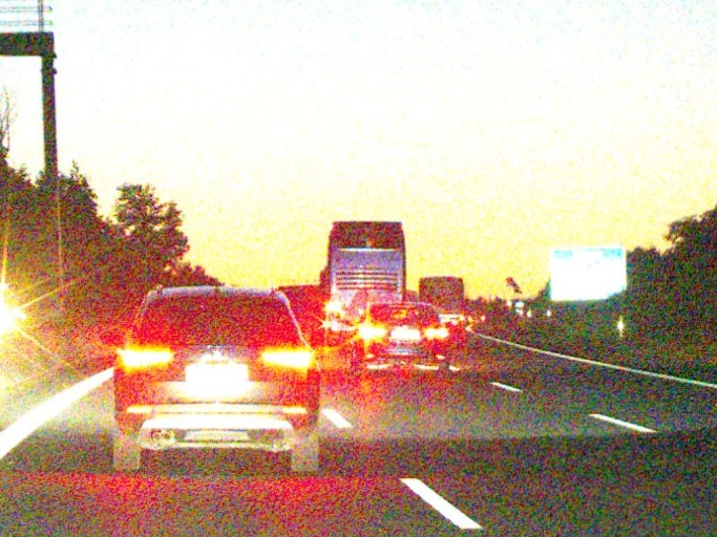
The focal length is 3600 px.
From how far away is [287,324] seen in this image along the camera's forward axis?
93.9ft

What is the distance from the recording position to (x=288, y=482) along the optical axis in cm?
2953

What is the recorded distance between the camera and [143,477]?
28568 mm

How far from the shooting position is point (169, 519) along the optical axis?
2463cm

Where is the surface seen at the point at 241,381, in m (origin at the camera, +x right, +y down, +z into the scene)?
(-0.92, 0.88, 28.31)

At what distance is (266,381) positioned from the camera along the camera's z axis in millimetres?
28336

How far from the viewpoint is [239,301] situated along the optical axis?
2869 cm

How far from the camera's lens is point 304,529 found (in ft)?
79.3

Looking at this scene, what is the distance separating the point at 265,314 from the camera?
28.7 metres

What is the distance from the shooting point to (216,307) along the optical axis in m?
29.0
